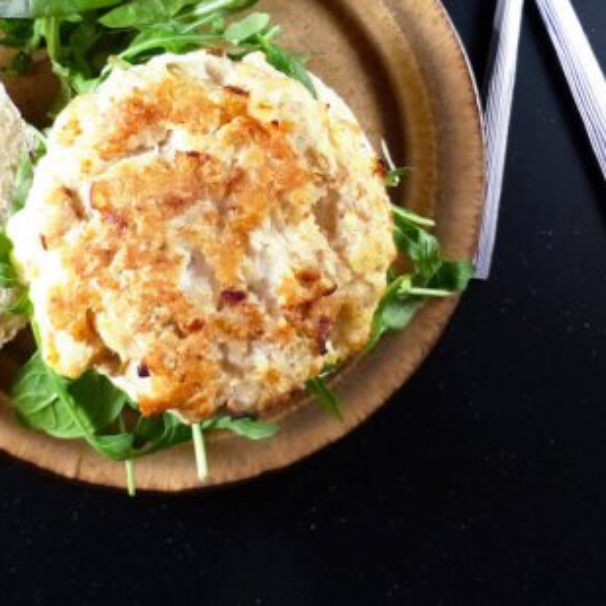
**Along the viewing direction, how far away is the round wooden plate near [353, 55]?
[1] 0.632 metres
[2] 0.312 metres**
[1]

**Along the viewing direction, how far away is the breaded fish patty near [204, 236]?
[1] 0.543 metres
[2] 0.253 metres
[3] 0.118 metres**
[1]

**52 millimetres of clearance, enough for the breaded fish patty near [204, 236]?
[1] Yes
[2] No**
[2]

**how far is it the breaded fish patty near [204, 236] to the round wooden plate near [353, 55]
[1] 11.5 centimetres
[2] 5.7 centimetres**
[1]

